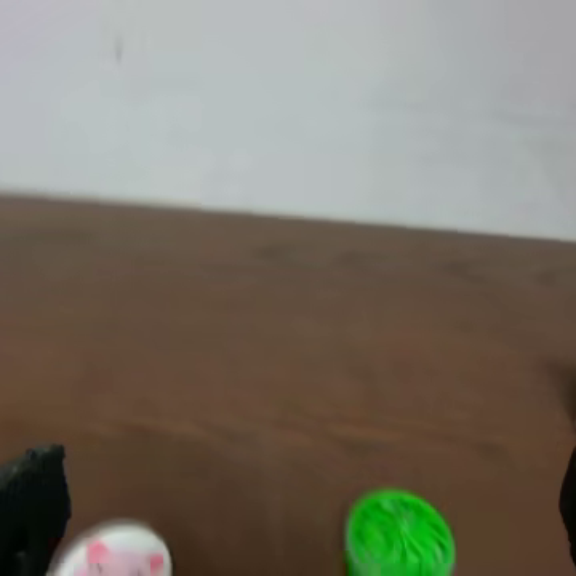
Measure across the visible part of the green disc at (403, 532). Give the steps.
Real size: about 5.0 cm
Opposite edges: (346, 532), (450, 532)
Size in the image = 450 - 346 = 104 px
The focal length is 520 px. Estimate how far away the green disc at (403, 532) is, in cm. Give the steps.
Depth = focal length * real size / size in the image = 520 * 5.0 / 104 = 25.0 cm
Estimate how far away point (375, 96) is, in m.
0.536
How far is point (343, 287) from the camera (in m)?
0.486
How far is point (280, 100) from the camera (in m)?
0.539
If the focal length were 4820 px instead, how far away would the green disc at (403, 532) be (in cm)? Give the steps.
Depth = focal length * real size / size in the image = 4820 * 5.0 / 104 = 231.7 cm
